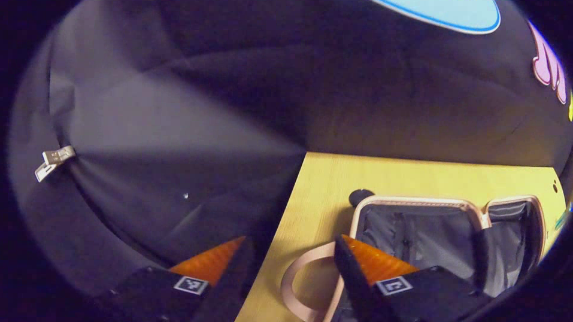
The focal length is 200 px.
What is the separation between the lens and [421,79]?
18.3 centimetres

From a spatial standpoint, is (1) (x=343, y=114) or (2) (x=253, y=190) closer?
(1) (x=343, y=114)

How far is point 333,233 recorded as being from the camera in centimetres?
27.8

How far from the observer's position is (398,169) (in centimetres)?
35.3

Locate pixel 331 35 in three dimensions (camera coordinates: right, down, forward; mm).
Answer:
(49, -160, 167)

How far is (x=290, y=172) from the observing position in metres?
0.42

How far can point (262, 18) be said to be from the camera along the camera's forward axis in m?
0.16

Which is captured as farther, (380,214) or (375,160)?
(375,160)

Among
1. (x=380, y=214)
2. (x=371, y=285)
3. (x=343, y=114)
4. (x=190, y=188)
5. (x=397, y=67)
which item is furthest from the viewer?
(x=190, y=188)

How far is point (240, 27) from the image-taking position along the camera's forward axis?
17.1cm

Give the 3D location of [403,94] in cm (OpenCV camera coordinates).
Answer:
(16.1, -10.4, 21.4)

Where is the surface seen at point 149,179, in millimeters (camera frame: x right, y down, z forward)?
(-252, 41, 287)

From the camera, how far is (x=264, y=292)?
0.684 feet

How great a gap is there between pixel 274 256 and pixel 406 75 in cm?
34.4

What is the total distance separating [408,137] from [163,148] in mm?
437

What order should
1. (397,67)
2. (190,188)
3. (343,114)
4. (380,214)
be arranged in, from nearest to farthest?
1. (397,67)
2. (380,214)
3. (343,114)
4. (190,188)

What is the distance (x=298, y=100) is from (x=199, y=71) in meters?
0.16

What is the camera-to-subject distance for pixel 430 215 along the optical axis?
20.7 cm

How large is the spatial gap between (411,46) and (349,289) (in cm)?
27.0

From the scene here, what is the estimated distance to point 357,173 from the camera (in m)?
0.37

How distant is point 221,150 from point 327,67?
24.5 centimetres

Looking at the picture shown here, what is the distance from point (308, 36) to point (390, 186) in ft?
1.06
